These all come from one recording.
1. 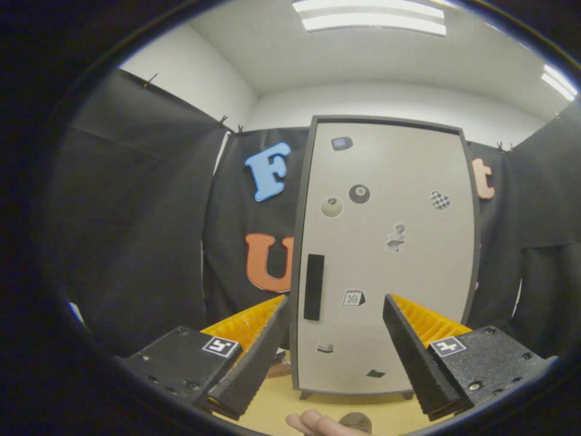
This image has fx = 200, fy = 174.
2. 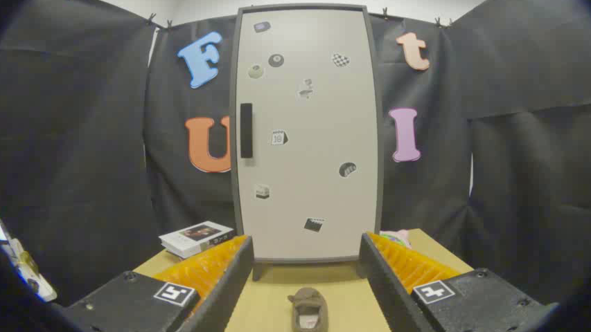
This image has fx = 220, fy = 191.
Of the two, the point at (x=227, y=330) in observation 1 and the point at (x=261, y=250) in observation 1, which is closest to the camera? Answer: The point at (x=227, y=330) in observation 1.
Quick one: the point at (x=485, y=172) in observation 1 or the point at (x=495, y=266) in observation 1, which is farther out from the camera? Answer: The point at (x=485, y=172) in observation 1.
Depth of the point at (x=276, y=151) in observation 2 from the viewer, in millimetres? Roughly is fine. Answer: Around 470 mm.
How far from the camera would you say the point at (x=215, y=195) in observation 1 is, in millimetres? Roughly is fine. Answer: Around 1164 mm.
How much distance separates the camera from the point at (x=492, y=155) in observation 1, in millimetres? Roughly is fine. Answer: Around 553 mm.
